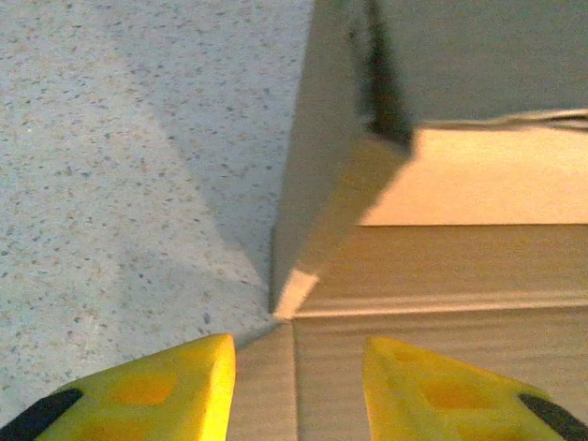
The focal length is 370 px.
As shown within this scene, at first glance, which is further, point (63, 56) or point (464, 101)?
point (63, 56)

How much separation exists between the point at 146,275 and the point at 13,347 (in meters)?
0.069

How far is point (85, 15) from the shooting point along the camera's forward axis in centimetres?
23.0

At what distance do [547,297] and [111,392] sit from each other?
9.26 inches

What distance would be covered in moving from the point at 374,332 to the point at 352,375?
0.025 m

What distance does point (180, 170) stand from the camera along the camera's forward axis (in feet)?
0.685

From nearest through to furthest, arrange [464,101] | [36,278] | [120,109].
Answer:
[464,101]
[36,278]
[120,109]

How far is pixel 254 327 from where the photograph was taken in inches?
7.48

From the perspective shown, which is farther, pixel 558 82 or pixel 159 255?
pixel 159 255

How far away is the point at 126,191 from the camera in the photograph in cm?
20.2

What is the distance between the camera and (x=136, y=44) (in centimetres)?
22.8

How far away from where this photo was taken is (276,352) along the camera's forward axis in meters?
0.188

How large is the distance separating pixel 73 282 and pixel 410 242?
0.184 m

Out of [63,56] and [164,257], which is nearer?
[164,257]

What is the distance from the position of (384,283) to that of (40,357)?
0.179m

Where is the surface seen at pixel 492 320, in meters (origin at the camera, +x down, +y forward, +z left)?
(0.057, 0.205, -0.113)

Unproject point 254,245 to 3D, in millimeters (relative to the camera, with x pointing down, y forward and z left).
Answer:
(14, 202, 22)

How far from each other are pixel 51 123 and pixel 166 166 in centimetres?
7.1

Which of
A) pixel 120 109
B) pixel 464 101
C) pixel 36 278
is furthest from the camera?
pixel 120 109

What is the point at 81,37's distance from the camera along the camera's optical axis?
0.225 m

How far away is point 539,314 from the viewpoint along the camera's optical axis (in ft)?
0.687

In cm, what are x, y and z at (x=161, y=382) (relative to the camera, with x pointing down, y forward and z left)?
(3.2, 7.0, 2.6)

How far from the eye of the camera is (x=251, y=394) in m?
0.181
